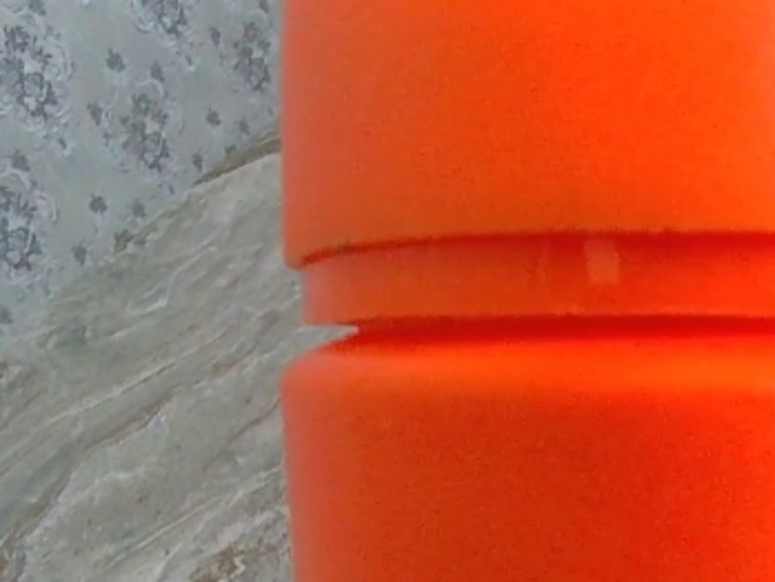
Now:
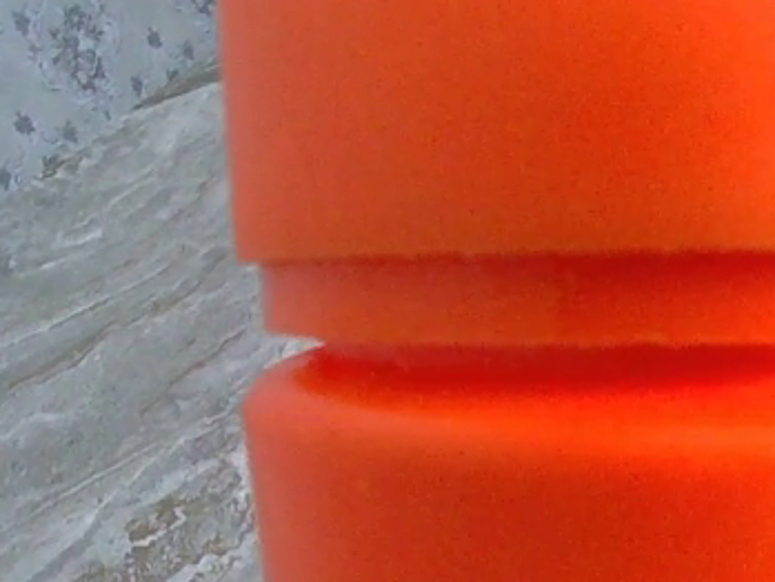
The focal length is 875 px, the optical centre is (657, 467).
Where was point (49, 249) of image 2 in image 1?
[120, 319]
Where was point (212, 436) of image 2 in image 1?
[267, 489]
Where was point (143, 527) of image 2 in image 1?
[206, 576]
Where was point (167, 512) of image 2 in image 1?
[227, 561]
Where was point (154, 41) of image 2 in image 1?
[213, 120]
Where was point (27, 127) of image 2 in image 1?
[101, 207]
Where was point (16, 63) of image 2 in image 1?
[91, 149]
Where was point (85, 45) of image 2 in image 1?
[151, 128]
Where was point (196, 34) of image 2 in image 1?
[251, 111]
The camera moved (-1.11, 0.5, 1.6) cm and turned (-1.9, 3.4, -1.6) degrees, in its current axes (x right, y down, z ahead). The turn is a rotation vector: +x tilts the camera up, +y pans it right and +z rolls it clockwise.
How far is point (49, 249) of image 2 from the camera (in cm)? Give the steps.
Same point in image 1: (120, 319)
Lens distortion: too large to triangulate
Estimated depth: about 45.7 cm
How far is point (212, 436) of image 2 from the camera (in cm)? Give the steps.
Same point in image 1: (267, 489)
Lens distortion: small
Corrected for the turn = (267, 489) rotated by (1.9, -3.4, 1.6) degrees = (203, 448)
Disparity in y = 448 - 436 = 12 px
Pixels from centre = 448 - 467 = -19 px
Depth = (focal length * move down - pixels from centre * move ahead) / disparity = (875 * 0.5 - (-19) * 1.6) / 12 = (437.5 - (-30.4)) / 12 = 467.9 / 12 = 39.0 cm
